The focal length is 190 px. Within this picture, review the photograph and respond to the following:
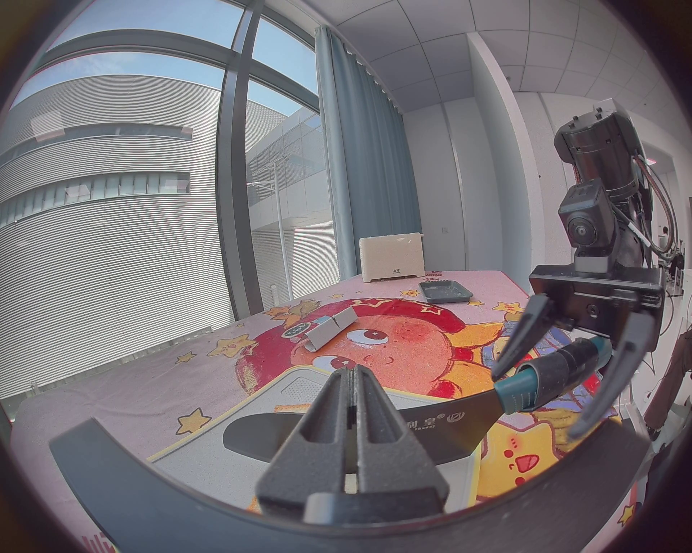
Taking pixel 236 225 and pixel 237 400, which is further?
pixel 236 225

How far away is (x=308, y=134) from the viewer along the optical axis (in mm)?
1050

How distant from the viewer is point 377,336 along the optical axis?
276 mm

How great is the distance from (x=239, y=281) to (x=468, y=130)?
122.36 inches

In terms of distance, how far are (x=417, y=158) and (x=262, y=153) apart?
238.5 cm

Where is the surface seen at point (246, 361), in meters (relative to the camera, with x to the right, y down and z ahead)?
(-0.138, 0.119, 0.230)

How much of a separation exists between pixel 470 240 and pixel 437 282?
224.4 centimetres

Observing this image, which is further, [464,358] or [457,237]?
[457,237]

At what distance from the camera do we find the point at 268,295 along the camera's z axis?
85.1 cm

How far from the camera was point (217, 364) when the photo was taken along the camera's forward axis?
0.717 feet

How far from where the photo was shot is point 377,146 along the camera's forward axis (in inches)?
57.02

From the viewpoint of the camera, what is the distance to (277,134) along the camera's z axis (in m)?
0.87

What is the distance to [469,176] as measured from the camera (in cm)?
200.5

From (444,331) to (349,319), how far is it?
155mm

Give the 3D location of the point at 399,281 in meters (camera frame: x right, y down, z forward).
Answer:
(0.187, 0.015, 0.627)

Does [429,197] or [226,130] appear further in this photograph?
[429,197]

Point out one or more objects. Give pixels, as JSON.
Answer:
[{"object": "knife", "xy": [461, 420]}]

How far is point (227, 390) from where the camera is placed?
168mm
